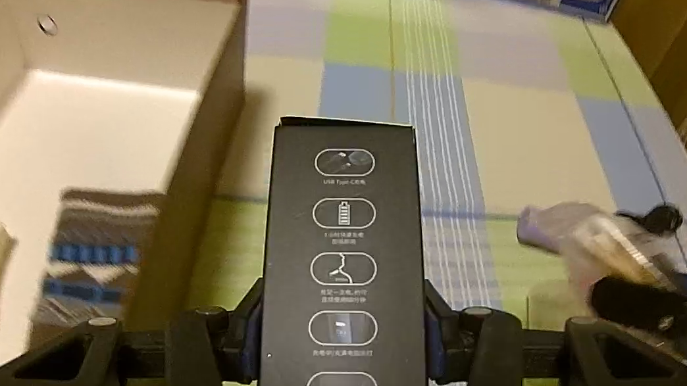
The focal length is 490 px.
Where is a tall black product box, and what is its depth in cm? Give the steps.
Location: (342, 253)
Opposite edges: (264, 270), (422, 270)
Span in pixels = 422 - 264 = 158 px
True span ~ 3.8 cm
Distance = focal length * true span / span in pixels = 490 * 3.8 / 158 = 11.8 cm
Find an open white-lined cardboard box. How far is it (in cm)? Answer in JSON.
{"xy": [49, 121], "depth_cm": 38.4}
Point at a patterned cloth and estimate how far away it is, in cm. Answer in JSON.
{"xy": [102, 253], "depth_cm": 29.3}
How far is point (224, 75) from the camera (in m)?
0.32
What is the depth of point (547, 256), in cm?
37.8
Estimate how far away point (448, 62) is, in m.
0.52
